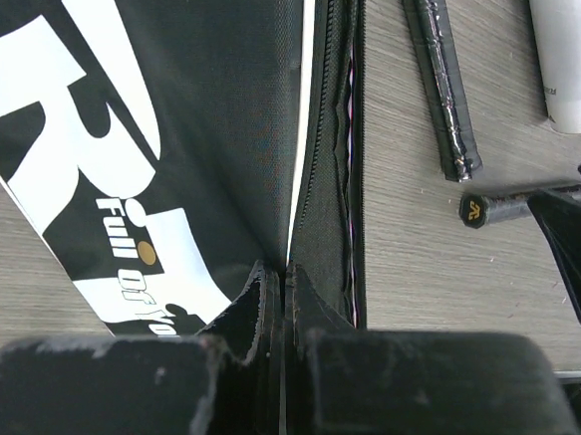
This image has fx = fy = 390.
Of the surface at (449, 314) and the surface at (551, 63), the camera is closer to the surface at (551, 63).
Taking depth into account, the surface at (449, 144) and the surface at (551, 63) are 11 centimetres apart.
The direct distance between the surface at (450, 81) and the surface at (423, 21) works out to 5 centimetres.
